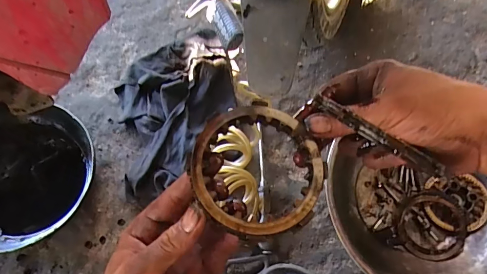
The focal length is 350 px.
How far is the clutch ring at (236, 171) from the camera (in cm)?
27.4
